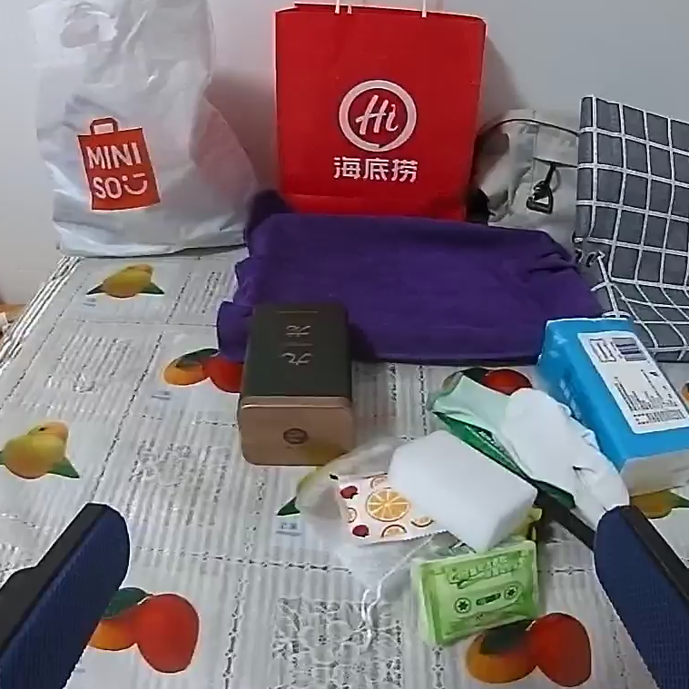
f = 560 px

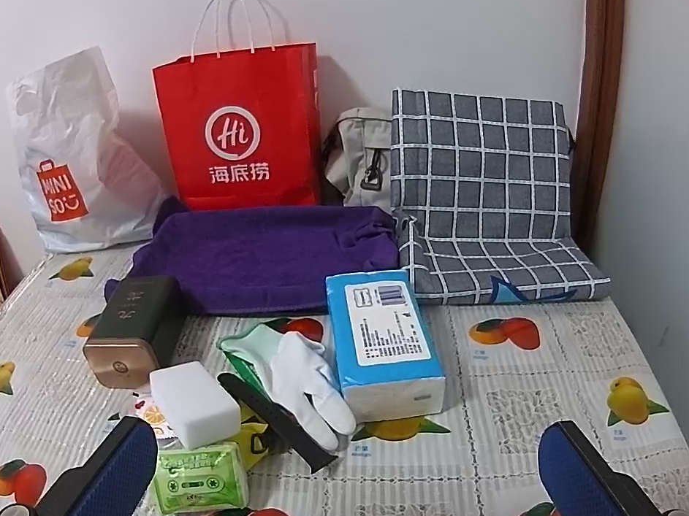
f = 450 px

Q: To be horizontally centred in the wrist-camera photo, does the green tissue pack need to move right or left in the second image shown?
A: right
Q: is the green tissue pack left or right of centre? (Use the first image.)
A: right
